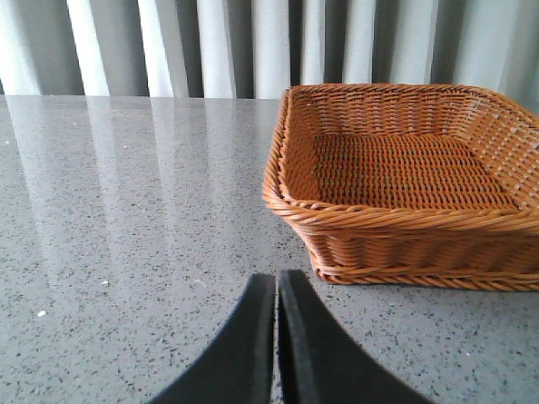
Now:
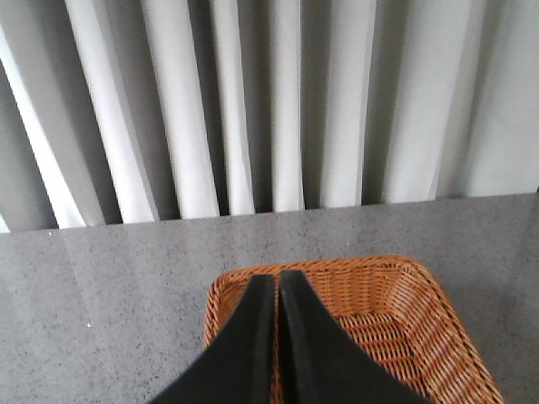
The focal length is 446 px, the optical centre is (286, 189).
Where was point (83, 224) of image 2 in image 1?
[171, 94]
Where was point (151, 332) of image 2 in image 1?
[227, 143]
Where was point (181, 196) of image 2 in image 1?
[258, 75]
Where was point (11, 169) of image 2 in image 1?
[118, 34]
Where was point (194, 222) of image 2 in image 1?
[267, 99]
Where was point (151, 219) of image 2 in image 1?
[230, 94]
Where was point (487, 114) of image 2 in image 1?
out of view
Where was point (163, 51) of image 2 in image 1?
out of view
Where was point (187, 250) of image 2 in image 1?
[260, 111]
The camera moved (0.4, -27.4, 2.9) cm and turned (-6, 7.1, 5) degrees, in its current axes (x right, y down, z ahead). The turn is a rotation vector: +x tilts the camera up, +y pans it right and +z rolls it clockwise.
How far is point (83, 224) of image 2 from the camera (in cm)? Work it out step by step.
In image 1: (171, 94)
Lens distortion: small
With the camera's turn undone = (171, 94) rotated by (6, -7.1, -5) degrees = (95, 52)
Parallax in y = 52 - 224 = -172 px
Pixels from centre = 52 - 189 = -137 px
Depth = (focal length × move down - pixels from centre × move ahead) / parallax = (446 × (-27.4) - (-137) × 2.9) / (-172) = (-12220.4 - (-397.3)) / (-172) = -11823.1 / (-172) = 68.7 cm
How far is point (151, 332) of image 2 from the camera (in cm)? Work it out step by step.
In image 1: (227, 143)
Lens distortion: small
With the camera's turn undone = (227, 143) rotated by (6, -7.1, -5) degrees = (162, 101)
Parallax in y = 101 - 332 = -231 px
Pixels from centre = 101 - 189 = -88 px
Depth = (focal length × move down - pixels from centre × move ahead) / parallax = (446 × (-27.4) - (-88) × 2.9) / (-231) = (-12220.4 - (-255.2)) / (-231) = -11965.2 / (-231) = 51.8 cm
